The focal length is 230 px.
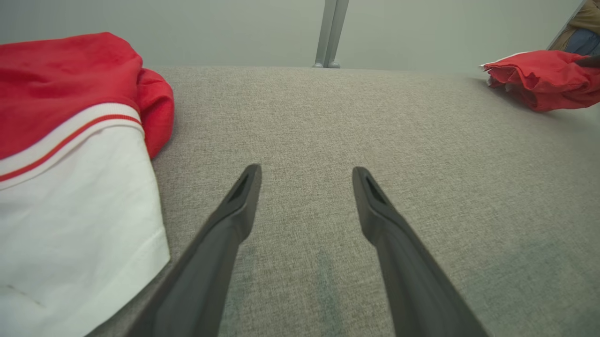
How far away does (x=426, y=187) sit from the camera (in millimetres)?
189

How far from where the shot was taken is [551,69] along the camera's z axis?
32.7 centimetres

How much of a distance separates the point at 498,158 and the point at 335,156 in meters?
0.182

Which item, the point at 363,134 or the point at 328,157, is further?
the point at 363,134

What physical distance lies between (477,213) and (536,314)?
0.238ft

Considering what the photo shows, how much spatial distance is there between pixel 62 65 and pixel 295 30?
51.6 centimetres

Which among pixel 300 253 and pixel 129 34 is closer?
pixel 300 253

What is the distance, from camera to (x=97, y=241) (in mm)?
111

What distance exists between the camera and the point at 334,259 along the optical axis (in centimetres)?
14.0

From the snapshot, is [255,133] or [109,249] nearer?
[109,249]

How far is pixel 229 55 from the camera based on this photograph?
57.9 centimetres

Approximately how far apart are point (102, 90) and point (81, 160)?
4.9cm

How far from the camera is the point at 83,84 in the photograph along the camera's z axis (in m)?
0.145

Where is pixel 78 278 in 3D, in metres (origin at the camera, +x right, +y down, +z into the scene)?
(-0.108, 0.057, 0.105)

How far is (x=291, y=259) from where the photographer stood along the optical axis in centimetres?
13.6

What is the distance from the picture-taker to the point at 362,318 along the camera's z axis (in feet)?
0.401

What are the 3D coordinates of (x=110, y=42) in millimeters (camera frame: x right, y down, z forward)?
(-162, -102, 187)
